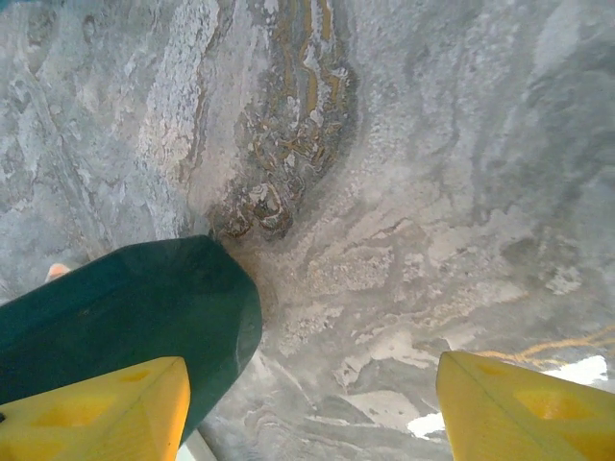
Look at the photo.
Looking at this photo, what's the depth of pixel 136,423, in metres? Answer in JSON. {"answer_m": 0.069}
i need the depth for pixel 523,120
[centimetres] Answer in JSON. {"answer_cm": 10.1}
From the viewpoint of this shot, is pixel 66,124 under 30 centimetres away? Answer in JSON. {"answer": true}
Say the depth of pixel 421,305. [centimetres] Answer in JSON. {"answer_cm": 13.3}
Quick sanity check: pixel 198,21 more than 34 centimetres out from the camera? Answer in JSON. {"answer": false}
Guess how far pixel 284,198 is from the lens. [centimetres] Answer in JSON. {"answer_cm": 15.4}
